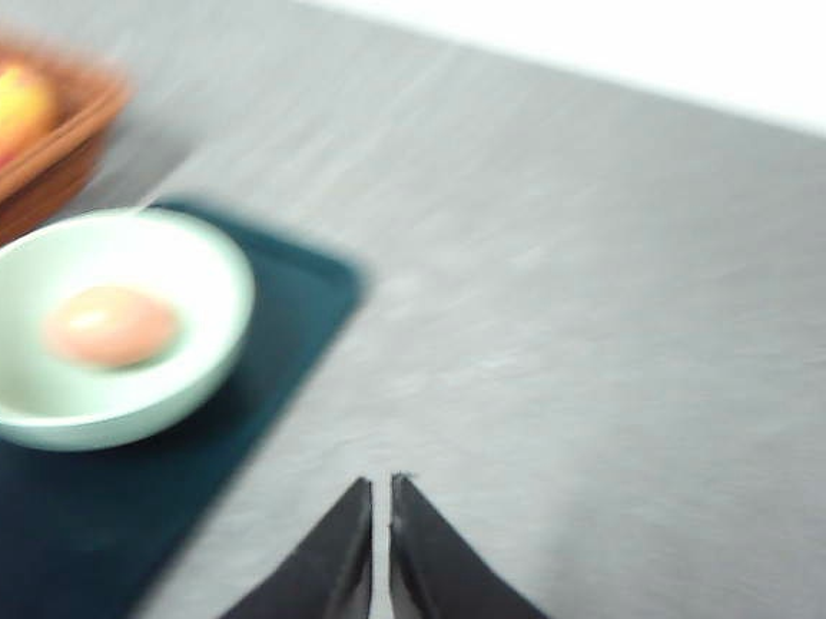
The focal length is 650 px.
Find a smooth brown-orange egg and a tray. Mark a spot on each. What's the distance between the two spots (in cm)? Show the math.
Smooth brown-orange egg: pixel (112, 325), depth ≈ 32.6 cm
Tray: pixel (39, 545), depth ≈ 28.9 cm
Offset in the image plane ≈ 10.0 cm
Depth offset = 32.6 − 28.9 = 3.7 cm
Straight-line distance = √(offset in the image plane² + depth offset²) = √(10.0² + 3.7²) = 10.7 cm
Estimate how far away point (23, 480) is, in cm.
30.9
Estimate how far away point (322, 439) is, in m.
0.336
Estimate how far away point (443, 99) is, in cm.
55.3
